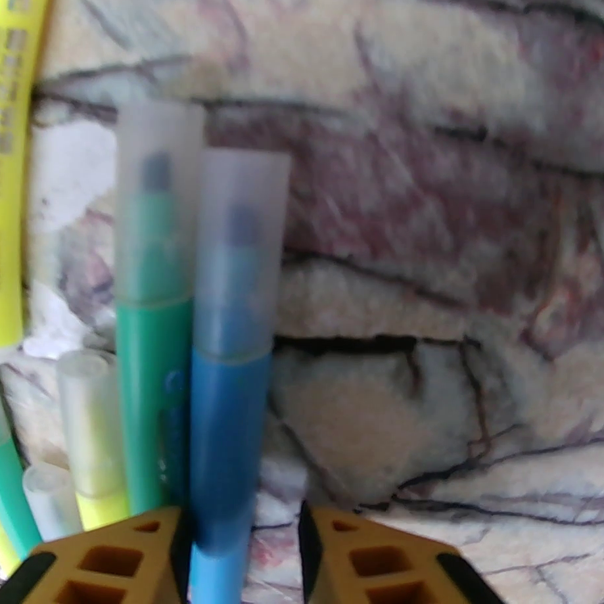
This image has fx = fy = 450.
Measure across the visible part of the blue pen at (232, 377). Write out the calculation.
Physical size ≈ 1.4 cm
Edges: (192, 374), (268, 381)
Size in the image = sqrt((268 - 192)^2 + (381 - 374)^2) = 76 px
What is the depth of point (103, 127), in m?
0.083
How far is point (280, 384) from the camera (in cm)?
8.9
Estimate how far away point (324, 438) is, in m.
0.091
